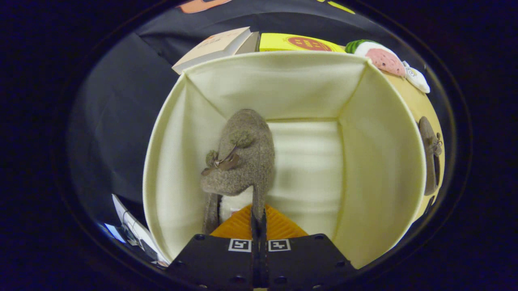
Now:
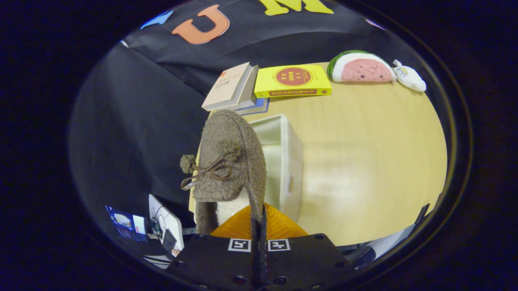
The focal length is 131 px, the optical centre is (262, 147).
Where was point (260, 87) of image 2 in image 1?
[268, 45]
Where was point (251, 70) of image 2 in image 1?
[251, 34]
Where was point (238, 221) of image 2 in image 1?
on the gripper
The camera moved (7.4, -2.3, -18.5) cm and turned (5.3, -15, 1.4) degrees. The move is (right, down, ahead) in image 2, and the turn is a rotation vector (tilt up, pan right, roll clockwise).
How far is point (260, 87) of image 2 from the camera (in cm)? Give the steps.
In image 1: (268, 45)
Lens distortion: too large to triangulate
Depth by eye ≈ 42.1 cm
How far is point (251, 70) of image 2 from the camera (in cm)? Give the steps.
In image 1: (251, 34)
Lens distortion: too large to triangulate
Depth by eye ≈ 49.2 cm
